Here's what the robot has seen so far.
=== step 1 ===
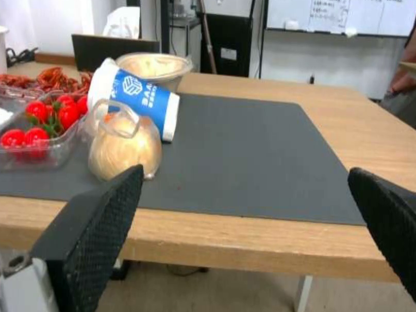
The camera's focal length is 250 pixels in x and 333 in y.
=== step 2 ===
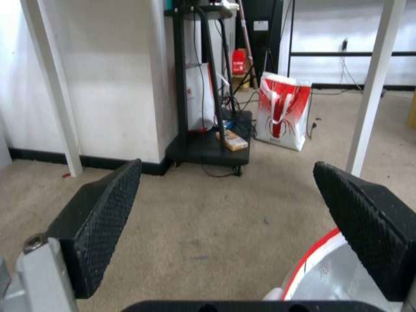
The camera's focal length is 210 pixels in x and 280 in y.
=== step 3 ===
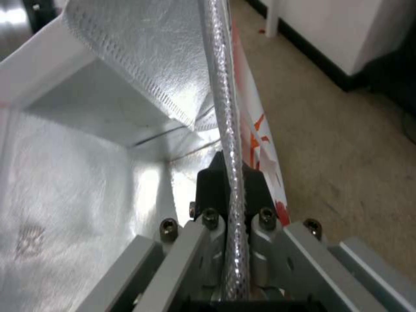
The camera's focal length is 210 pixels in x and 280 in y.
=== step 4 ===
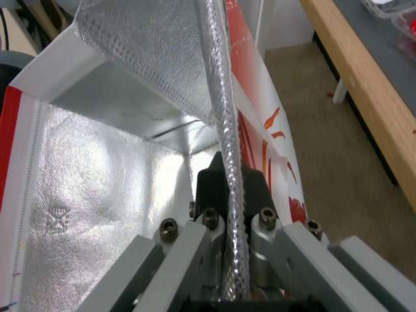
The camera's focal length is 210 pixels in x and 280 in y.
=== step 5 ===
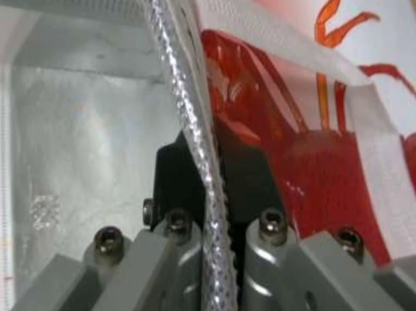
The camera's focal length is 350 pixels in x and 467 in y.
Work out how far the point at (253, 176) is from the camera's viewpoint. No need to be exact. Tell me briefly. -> I'd estimate 111 millimetres.
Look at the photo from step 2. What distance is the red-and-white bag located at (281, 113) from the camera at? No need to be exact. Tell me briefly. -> The red-and-white bag located at (281, 113) sits about 1180 millimetres away.
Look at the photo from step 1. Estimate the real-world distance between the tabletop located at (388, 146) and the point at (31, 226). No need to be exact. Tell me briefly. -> Just about 485 millimetres.
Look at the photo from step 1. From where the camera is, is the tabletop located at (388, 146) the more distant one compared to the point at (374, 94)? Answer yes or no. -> no
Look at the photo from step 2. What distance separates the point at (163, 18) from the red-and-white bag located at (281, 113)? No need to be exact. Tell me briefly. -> About 715 millimetres, straight-line.
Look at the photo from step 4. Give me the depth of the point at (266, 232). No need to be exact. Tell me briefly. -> I'd say 89 millimetres.
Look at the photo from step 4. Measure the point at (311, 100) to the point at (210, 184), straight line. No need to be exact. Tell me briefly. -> Roughly 1292 millimetres in a straight line.
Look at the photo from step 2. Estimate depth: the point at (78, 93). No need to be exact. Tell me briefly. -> Close to 980 millimetres.
